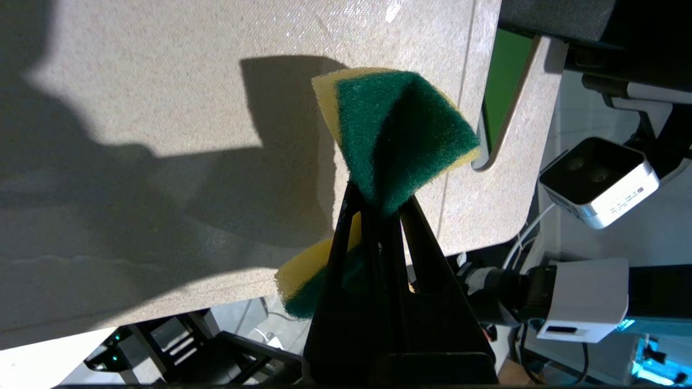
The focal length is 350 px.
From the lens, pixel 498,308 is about 18.9 inches away.
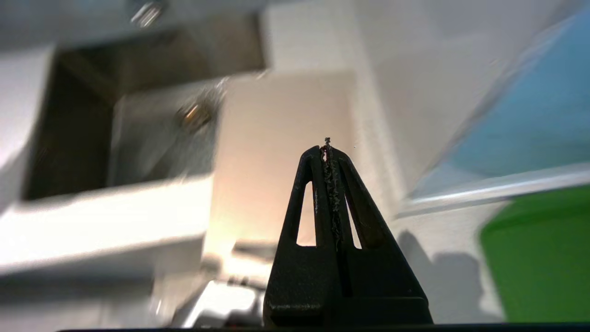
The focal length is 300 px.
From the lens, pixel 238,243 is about 18.6 inches away.
